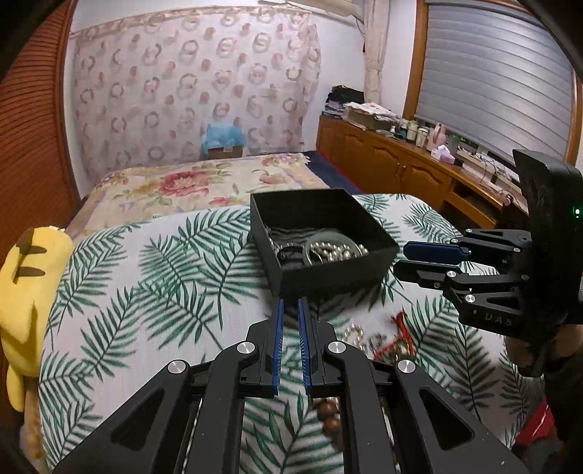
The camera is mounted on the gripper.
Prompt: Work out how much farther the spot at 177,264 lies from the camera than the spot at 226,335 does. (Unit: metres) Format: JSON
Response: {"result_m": 0.054}

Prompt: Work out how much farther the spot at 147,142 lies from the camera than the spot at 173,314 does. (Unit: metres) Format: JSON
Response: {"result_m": 1.304}

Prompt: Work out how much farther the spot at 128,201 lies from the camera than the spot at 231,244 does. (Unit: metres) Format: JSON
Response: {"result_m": 0.544}

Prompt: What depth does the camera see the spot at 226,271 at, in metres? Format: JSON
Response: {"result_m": 0.235}

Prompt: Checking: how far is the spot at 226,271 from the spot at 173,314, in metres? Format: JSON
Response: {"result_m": 0.075}

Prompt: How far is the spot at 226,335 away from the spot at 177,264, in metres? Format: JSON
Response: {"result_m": 0.108}

